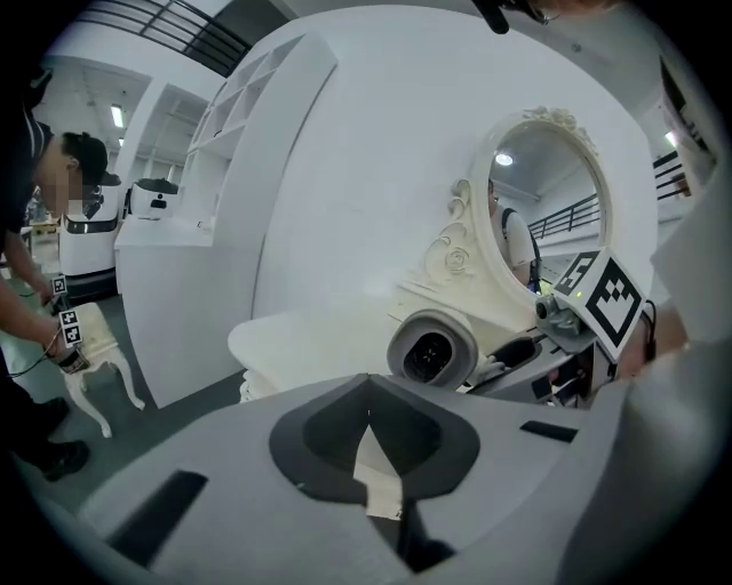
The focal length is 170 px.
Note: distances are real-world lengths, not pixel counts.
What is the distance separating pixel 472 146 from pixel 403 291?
53.5 cm

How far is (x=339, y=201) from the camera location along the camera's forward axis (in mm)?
598

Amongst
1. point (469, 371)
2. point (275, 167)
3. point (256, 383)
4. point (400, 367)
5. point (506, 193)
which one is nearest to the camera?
point (469, 371)

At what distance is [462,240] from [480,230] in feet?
0.192

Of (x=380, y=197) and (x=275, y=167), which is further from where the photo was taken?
(x=275, y=167)

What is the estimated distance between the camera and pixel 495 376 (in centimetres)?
12.6

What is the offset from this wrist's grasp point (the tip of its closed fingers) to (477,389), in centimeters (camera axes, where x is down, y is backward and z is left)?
(3.6, -2.0, -9.4)

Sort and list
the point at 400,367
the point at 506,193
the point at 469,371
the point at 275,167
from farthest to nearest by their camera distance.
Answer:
the point at 275,167, the point at 506,193, the point at 400,367, the point at 469,371

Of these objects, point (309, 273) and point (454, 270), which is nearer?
point (454, 270)

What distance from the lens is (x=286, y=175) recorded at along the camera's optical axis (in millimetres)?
675

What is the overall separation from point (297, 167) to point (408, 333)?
0.857 metres

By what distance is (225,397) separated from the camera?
716 millimetres

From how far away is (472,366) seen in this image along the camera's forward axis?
10.2 centimetres

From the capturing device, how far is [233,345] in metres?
0.171

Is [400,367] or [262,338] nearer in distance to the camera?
[400,367]

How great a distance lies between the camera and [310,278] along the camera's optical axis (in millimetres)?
678

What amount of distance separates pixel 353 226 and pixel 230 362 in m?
0.995

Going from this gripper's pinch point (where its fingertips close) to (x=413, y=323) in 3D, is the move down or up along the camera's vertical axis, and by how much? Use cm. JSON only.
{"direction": "up", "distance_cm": 2.9}

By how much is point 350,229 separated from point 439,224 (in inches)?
11.84

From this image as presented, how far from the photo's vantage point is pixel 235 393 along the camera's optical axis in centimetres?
75.1

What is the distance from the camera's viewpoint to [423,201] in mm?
493

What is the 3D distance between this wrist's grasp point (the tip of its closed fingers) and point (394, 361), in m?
0.024

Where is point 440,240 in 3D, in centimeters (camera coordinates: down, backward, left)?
(-14.3, -45.5, -21.1)

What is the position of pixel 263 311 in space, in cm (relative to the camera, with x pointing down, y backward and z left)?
(10.5, -81.4, 52.8)

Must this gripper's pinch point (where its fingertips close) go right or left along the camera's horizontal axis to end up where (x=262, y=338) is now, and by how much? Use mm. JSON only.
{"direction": "left", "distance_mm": 140}

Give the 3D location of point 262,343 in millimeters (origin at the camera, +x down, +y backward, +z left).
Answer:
(65, -191, 128)

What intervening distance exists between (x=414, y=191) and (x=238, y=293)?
87.9 cm
